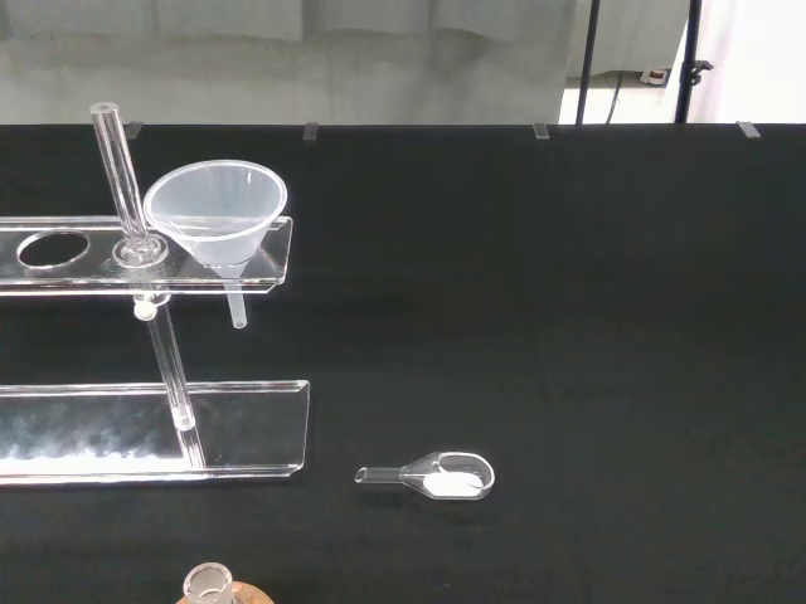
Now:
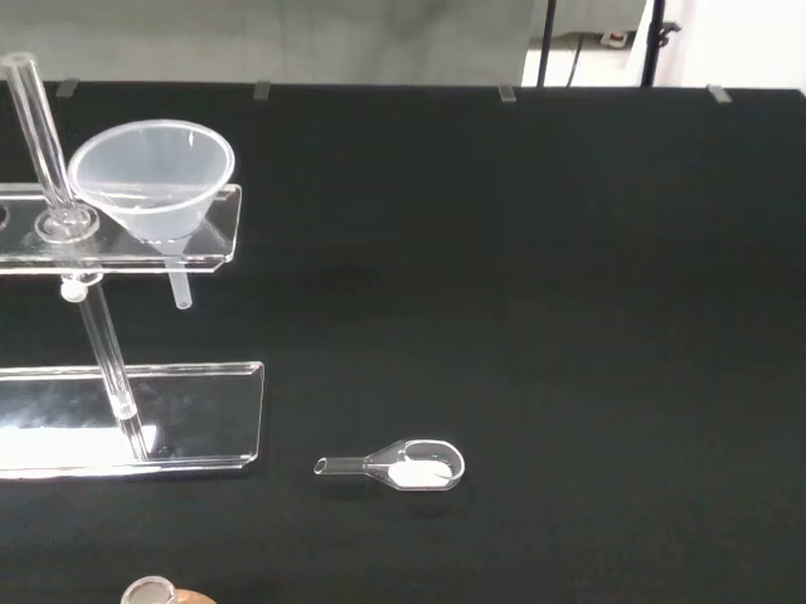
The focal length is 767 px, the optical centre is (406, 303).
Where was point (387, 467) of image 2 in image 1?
[422, 477]
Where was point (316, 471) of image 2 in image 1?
[357, 479]
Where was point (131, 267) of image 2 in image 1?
[195, 289]
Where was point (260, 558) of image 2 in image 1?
[305, 557]
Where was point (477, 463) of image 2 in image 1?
[506, 474]
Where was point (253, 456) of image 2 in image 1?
[300, 465]
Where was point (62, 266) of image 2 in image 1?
[135, 288]
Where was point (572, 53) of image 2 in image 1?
[611, 91]
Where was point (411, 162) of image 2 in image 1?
[449, 197]
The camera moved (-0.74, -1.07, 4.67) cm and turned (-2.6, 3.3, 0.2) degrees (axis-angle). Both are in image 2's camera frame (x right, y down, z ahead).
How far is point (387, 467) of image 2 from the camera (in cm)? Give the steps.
Same point in image 1: (422, 477)
Lens distortion: small
Corrected for the turn = (422, 477) rotated by (2.6, -3.3, -0.2) degrees = (378, 441)
Parallax in y = 441 − 467 = -26 px
Pixels from centre = 441 − 303 = 138 px
Depth = (focal length × move down − pixels from centre × move ahead) ÷ parallax = (767 × (-1.07) − 138 × 4.67) ÷ (-26) = (-820.69 − 644.46) ÷ (-26) = -1465.15 ÷ (-26) = 56.4 cm
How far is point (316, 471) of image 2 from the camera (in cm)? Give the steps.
Same point in image 1: (357, 479)
Lens distortion: small
Corrected for the turn = (357, 479) rotated by (2.6, -3.3, -0.2) degrees = (314, 444)
Parallax in y = 444 − 471 = -27 px
Pixels from centre = 444 − 303 = 141 px
Depth = (focal length × move down − pixels from centre × move ahead) ÷ parallax = (767 × (-1.07) − 141 × 4.67) ÷ (-27) = (-820.69 − 658.47) ÷ (-27) = -1479.16 ÷ (-27) = 54.8 cm
